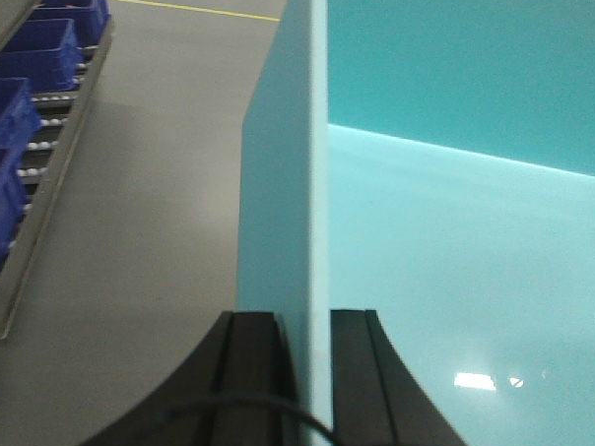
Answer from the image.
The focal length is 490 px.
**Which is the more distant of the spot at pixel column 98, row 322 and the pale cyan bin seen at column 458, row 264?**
spot at pixel column 98, row 322

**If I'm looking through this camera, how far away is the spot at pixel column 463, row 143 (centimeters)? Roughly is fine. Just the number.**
24

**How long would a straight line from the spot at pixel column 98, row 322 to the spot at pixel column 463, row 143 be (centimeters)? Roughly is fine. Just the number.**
116

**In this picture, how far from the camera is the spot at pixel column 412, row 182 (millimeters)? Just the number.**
225

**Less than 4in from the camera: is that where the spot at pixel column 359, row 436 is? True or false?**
true

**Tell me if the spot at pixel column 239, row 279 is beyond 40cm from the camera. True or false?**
false

